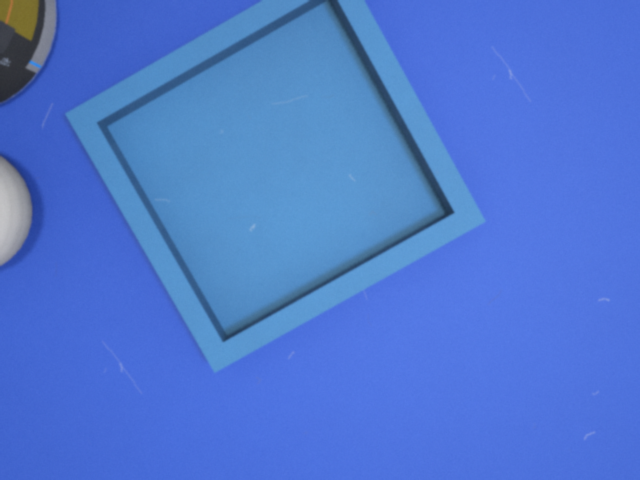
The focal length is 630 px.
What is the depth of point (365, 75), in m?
0.210
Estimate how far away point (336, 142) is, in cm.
21.1
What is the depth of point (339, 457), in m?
0.220
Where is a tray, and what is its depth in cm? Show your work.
Pixel: (275, 169)
Endpoints: (139, 242), (412, 89)
Size in the image = sqrt((412 - 139)**2 + (242 - 89)**2) = 313 px
Actual size ~ 10.1 cm
Distance from the camera = focal length * actual size / size in the image = 630 * 10.1 / 313 = 20.3 cm
